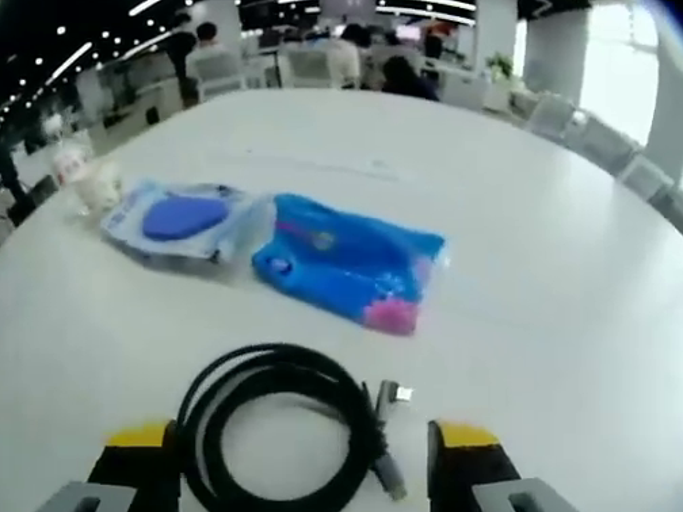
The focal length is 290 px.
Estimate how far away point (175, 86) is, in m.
2.920
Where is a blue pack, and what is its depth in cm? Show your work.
Position in the image: (359, 267)
Edges: (328, 309), (360, 216)
Apparent span = √((360 − 328)² + (309 − 216)²) = 98 px
Actual span ≈ 7.1 cm
Depth = focal length × actual span ÷ apparent span = 290 × 7.1 ÷ 98 = 21.0 cm
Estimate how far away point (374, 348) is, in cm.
17.7
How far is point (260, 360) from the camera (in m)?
0.169
